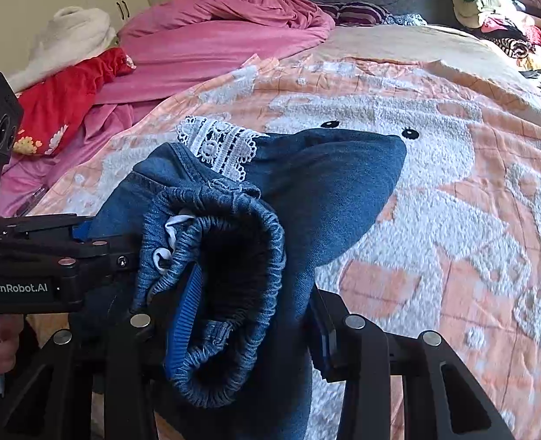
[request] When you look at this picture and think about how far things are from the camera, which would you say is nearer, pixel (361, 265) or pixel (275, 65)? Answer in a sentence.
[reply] Pixel (361, 265) sits closer.
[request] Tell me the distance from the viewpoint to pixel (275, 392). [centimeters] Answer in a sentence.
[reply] That's 8.8 cm.
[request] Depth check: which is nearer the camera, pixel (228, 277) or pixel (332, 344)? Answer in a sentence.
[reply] That would be pixel (332, 344).
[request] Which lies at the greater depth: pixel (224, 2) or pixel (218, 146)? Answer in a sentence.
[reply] The more distant is pixel (224, 2).
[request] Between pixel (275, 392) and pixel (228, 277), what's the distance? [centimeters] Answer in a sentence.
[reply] It comes to 5.1 cm.
